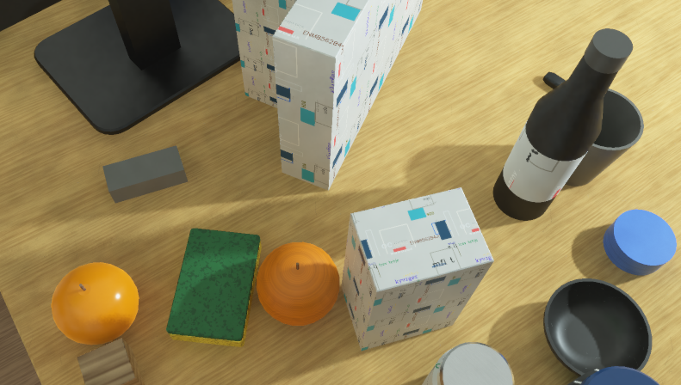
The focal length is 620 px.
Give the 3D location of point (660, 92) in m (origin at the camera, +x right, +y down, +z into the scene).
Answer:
(0.385, -0.121, 0.744)

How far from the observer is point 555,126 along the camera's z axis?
52.3 cm

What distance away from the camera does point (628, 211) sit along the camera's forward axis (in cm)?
62.9

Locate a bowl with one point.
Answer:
(596, 327)

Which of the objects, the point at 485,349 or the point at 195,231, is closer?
the point at 485,349

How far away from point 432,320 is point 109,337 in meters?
0.281

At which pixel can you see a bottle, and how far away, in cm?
(560, 130), 52.2 cm

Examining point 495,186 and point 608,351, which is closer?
point 608,351

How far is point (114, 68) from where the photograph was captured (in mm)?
712

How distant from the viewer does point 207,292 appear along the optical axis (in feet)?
1.857

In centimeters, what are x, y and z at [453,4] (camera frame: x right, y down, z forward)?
(14.6, -24.4, 80.3)

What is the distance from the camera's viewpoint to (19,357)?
1.338m

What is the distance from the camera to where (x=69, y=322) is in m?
0.516

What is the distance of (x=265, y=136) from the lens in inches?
27.03

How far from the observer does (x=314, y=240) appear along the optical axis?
24.62 inches

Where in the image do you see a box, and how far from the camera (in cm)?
[411, 266], 44.9 cm

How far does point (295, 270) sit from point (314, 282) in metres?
0.019

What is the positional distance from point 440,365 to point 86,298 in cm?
29.5

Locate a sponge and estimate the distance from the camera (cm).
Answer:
(215, 288), 56.9 cm

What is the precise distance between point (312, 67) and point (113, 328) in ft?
0.912
